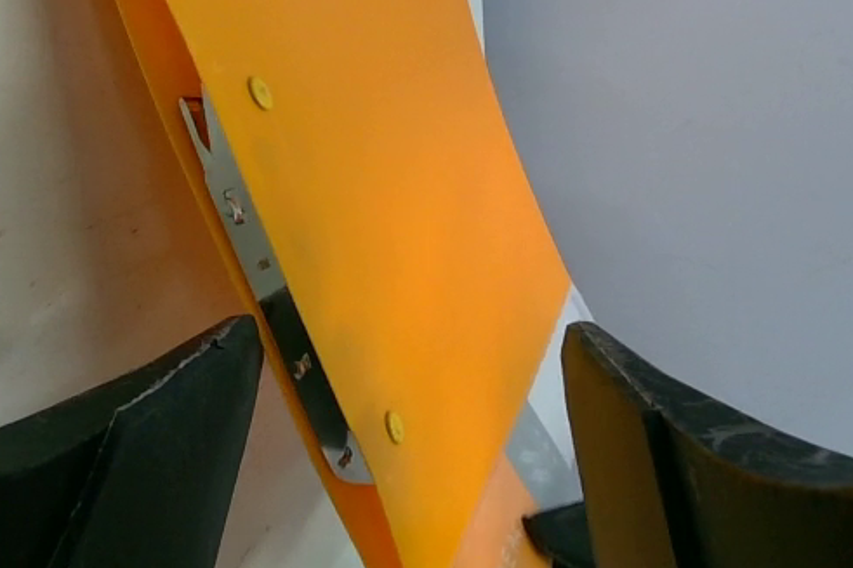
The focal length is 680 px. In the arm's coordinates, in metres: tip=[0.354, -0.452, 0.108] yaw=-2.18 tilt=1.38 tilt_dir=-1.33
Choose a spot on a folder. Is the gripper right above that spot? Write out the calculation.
Folder: pixel (379, 217)
Spot straight below the gripper: (351, 330)
Gap right in the image ≈ 0.026 m
Gap up in the image ≈ 0.026 m
Image right, in the arm's axes = (cos(yaw), sin(yaw)) = (cos(-2.18), sin(-2.18)) = (-0.572, -0.820)
Image up, in the arm's axes = (-sin(yaw), cos(yaw)) = (0.820, -0.572)
Move = gap right × image right + gap up × image up = 0.026 × (-0.572, -0.820) + 0.026 × (0.820, -0.572) = (0.006, -0.036) m
New position = tip + move = (0.354, -0.452) + (0.006, -0.036) = (0.360, -0.488) m
Distance to move = √(0.006² + (-0.036)²) = 0.036 m
Lined up (within 0.02 m)? 0.036 ≥ 0.02, so no
